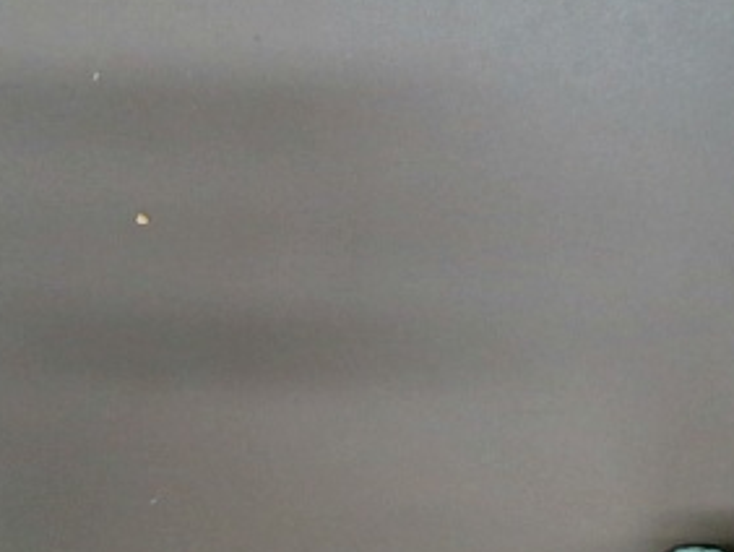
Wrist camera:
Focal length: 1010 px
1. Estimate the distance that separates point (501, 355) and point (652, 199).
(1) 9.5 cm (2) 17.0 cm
(1)
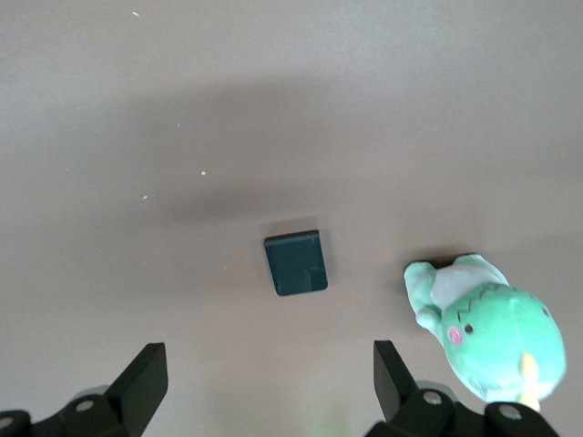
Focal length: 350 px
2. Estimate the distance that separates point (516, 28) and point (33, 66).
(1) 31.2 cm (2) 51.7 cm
(2)
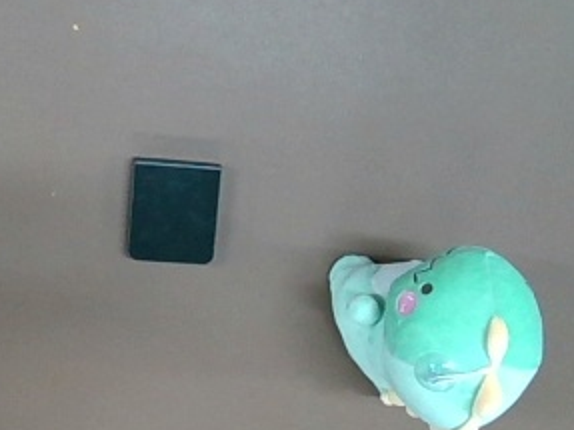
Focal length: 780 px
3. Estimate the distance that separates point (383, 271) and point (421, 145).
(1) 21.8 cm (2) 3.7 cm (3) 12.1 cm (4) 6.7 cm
(3)
